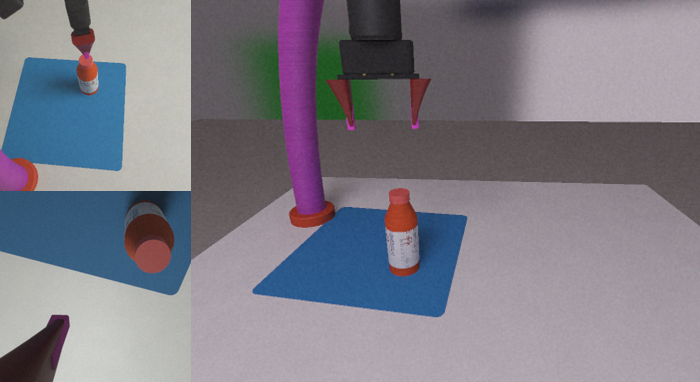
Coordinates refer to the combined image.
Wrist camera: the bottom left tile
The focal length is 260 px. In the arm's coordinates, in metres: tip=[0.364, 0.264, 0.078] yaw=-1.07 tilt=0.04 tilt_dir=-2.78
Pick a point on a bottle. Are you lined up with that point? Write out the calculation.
Bottle: at (148, 237)
Going straight down, the gripper lands at: (136, 257)
Offset right in the image ≈ 0.010 m
Offset up in the image ≈ 0.015 m
Image right, in the arm's axes = (cos(yaw), sin(yaw)) = (cos(-1.07), sin(-1.07)) = (0.480, -0.877)
Image up, in the arm's axes = (-sin(yaw), cos(yaw)) = (0.877, 0.480)
Move = offset right × image right + offset up × image up = 0.010 × (0.480, -0.877) + 0.015 × (0.877, 0.480) = (0.018, -0.002) m
Goal = tip + move = (0.364, 0.264) + (0.018, -0.002) = (0.382, 0.262) m
Distance to move = √(0.018² + (-0.002)²) = 0.018 m
Lined up (within 0.02 m)? 0.018 < 0.02, so yes
